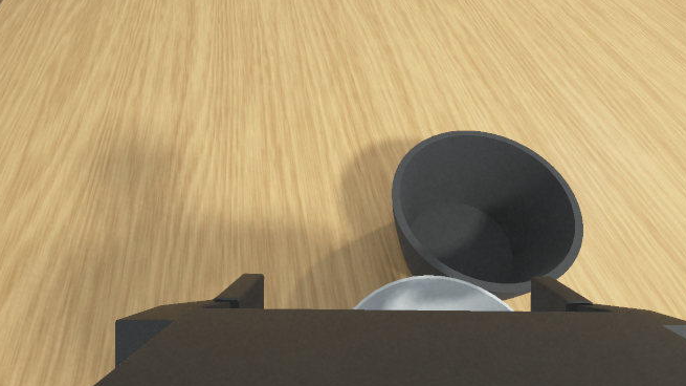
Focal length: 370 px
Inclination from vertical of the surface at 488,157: 11 deg
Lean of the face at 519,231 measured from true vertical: 14 deg
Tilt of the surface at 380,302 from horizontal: 86 deg
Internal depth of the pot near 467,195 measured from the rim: 6.1 centimeters
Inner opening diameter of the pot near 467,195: 10.1 centimeters
